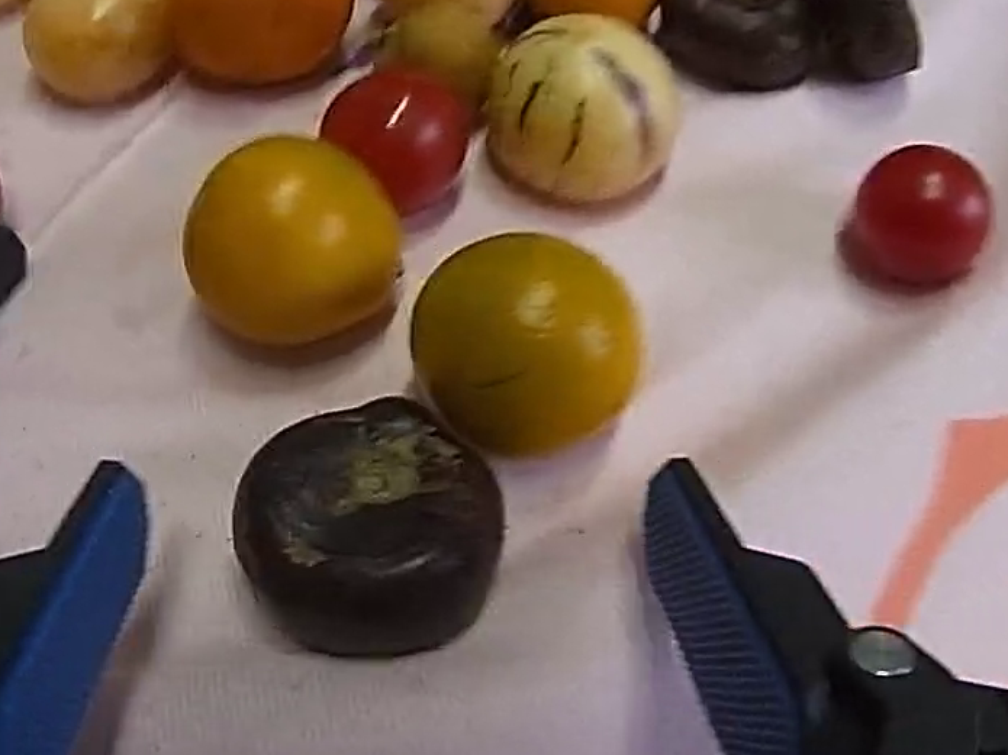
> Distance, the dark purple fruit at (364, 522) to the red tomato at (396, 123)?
about 8.0 centimeters
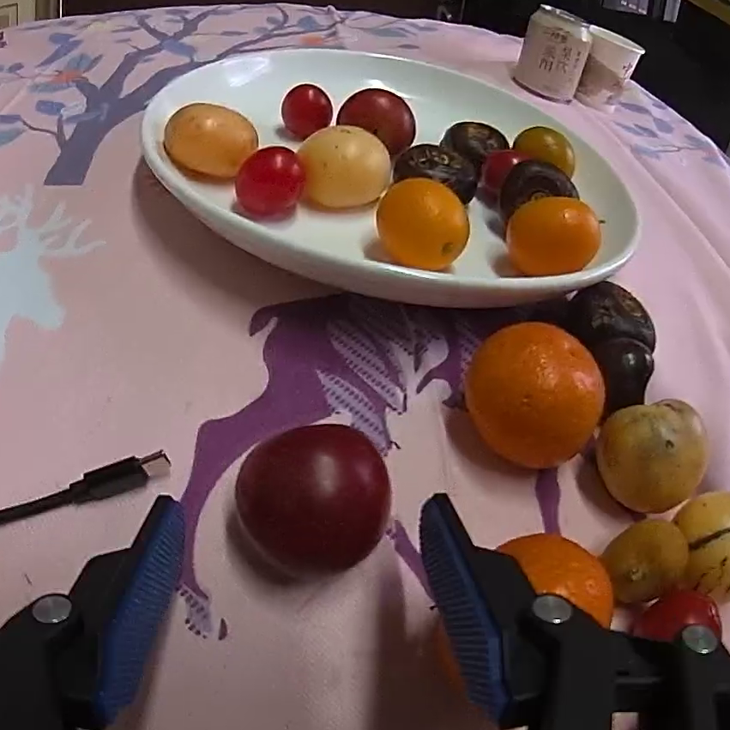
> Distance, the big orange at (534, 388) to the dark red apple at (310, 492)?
about 7.5 centimeters
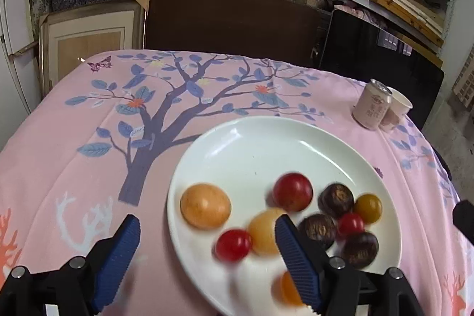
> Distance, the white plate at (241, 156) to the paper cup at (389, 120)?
about 36.9 centimeters
